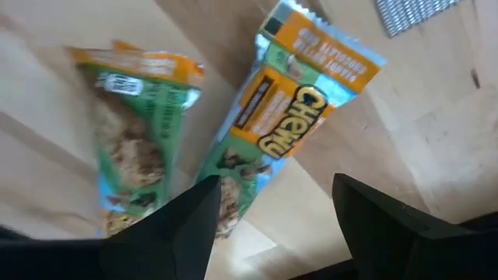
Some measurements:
the green bar seen at column 132, row 148 distance from fingertips ... 6 cm
the orange-and-green Chewy bar seen at column 292, row 124 up/down from approach axis (gripper frame) ... up 3 cm
the orange-and-green Chewy bar seen at column 292, row 124 z-depth ... 10 cm
